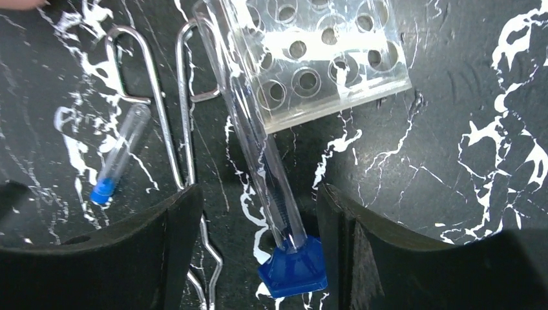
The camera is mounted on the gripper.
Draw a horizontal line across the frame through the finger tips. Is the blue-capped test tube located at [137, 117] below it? No.
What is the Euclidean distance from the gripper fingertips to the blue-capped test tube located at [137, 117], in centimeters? Estimated at 10.6 cm.
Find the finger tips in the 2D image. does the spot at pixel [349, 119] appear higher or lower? The spot at pixel [349, 119] is higher in the 2D image.
